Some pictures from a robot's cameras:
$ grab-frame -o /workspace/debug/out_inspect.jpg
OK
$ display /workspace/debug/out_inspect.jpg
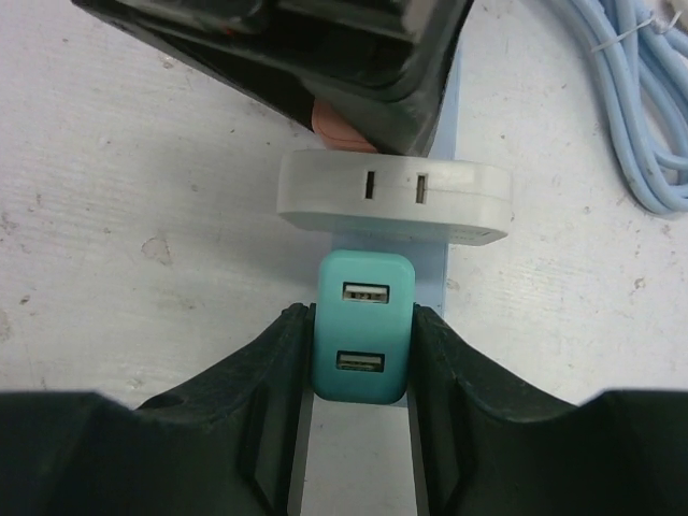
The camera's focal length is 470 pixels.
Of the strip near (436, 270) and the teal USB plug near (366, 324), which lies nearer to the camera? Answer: That's the teal USB plug.
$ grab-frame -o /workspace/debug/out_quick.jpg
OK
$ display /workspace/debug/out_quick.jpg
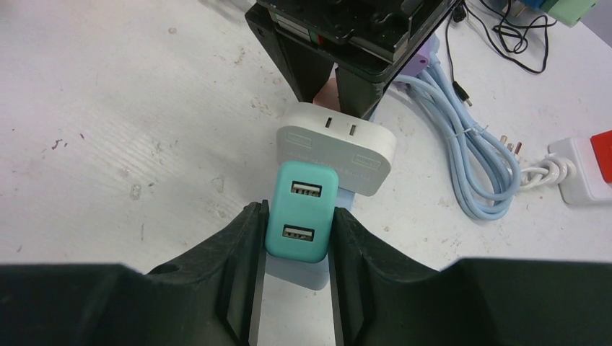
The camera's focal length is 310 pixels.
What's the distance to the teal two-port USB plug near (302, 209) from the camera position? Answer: I'd estimate 12.8 cm.
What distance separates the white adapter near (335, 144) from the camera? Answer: The camera is 16.3 cm from the white adapter near (335, 144).
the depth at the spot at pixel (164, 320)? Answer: Approximately 4.9 cm.
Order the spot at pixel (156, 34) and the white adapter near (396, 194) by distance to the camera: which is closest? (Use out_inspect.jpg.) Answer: It's the spot at pixel (156, 34).
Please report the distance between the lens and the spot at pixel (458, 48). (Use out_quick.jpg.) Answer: 39.3 cm or so.
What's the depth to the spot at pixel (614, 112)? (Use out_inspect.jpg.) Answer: Roughly 22.5 cm from the viewpoint.
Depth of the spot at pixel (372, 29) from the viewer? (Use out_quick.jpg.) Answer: About 11.6 cm.
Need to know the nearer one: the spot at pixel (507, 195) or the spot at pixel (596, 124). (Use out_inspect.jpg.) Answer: The spot at pixel (507, 195) is in front.
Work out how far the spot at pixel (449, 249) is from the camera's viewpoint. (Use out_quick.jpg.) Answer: The spot at pixel (449, 249) sits about 30.5 cm away.
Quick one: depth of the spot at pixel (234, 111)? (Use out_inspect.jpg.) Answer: Roughly 19.9 cm from the viewpoint.
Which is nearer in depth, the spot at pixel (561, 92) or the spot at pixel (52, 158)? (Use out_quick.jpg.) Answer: That would be the spot at pixel (52, 158).
